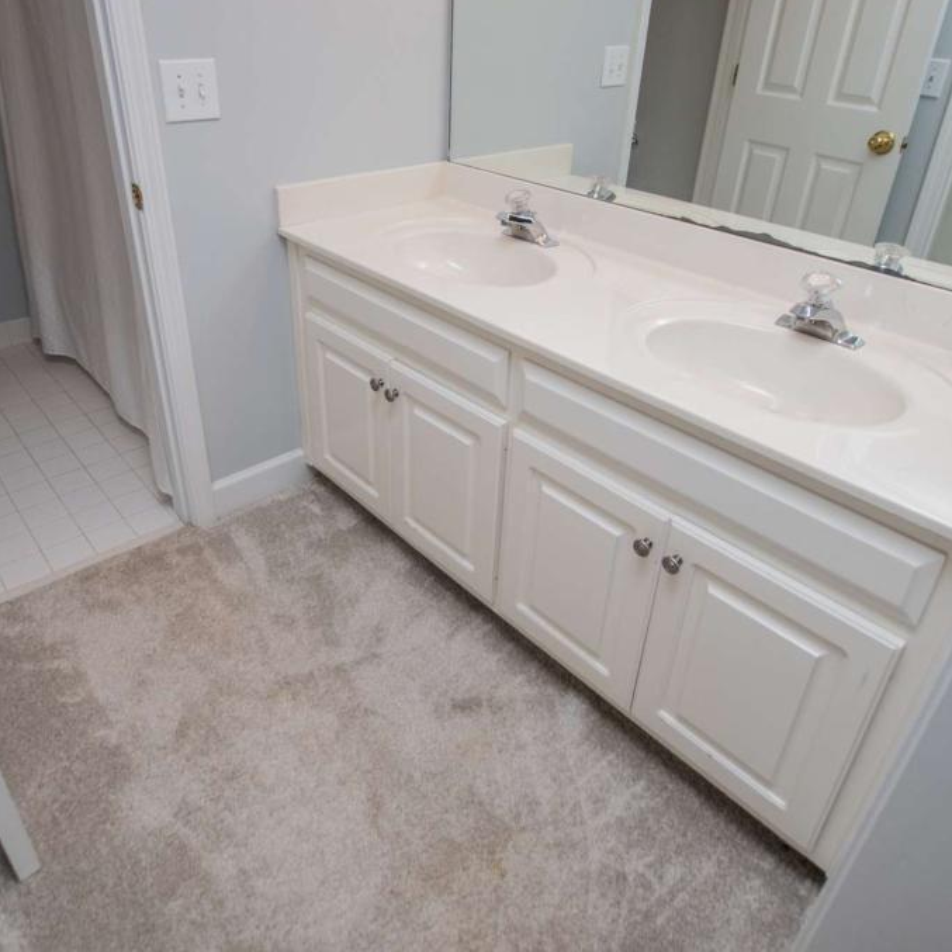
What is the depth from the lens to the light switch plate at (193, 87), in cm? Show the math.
Edges: (189, 58), (189, 122)
Actual span across the line of sight ≈ 13.7 cm
Span in pixels = 122 − 58 = 64 px
Focal length ≈ 700 px
Depth = focal length × actual span / span in pixels = 700 × 13.7 / 64 = 149.8 cm
